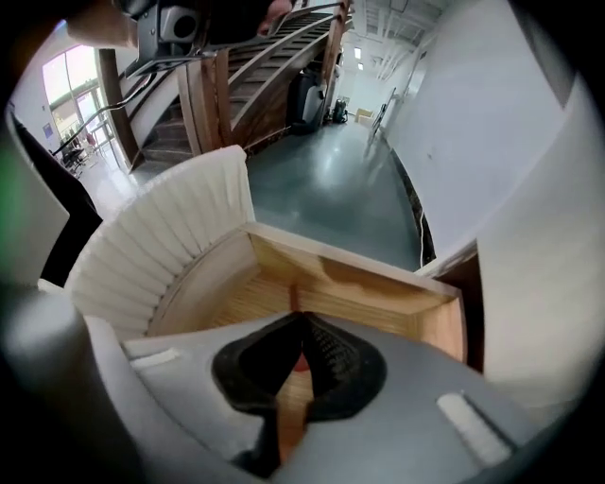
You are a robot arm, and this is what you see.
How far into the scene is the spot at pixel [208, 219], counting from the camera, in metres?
about 0.127 m
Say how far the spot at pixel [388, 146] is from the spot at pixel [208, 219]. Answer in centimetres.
about 323.8 cm
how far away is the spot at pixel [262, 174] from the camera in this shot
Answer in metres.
about 0.980 m
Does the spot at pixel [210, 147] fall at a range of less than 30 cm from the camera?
nope
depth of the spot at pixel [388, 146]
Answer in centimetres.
about 218.9 cm
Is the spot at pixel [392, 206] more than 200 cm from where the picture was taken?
nope
